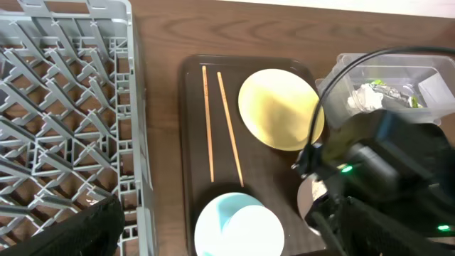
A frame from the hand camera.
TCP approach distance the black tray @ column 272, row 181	26.4 centimetres
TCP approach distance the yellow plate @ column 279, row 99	39.9 centimetres
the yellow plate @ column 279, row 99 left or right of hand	Right
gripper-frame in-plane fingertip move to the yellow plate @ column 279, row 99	Right 10.6 centimetres; down 8.9 centimetres
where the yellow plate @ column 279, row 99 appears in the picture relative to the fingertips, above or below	Above
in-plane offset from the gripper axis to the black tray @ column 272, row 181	Right 7.9 centimetres; down 20.0 centimetres
